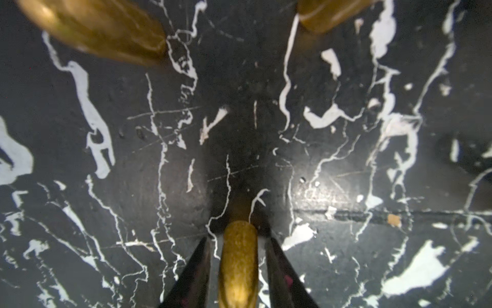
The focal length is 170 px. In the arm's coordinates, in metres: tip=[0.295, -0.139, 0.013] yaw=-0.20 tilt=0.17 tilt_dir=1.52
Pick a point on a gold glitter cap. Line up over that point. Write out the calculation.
Gold glitter cap: pixel (239, 264)
Spot straight below the gripper: (240, 247)
Gap right in the picture: about -0.001 m
Gap up in the picture: about 0.009 m, ignoring height (the point only appears below the landing spot because of the viewpoint)
Picture right, in the arm's axes = (cos(yaw), sin(yaw)) = (cos(-0.20), sin(-0.20)) = (0.980, -0.199)
Picture up, in the arm's axes = (-sin(yaw), cos(yaw)) = (0.199, 0.980)
Move = gap right * picture right + gap up * picture up = -0.001 * (0.980, -0.199) + 0.009 * (0.199, 0.980) = (0.001, 0.009) m
Target = tip + move = (0.295, -0.139) + (0.001, 0.009) = (0.296, -0.130) m
Length of the move = sqrt(0.001^2 + 0.009^2) = 0.009 m
Lined up to begin with (within 0.02 m)? 0.009 < 0.02, so yes
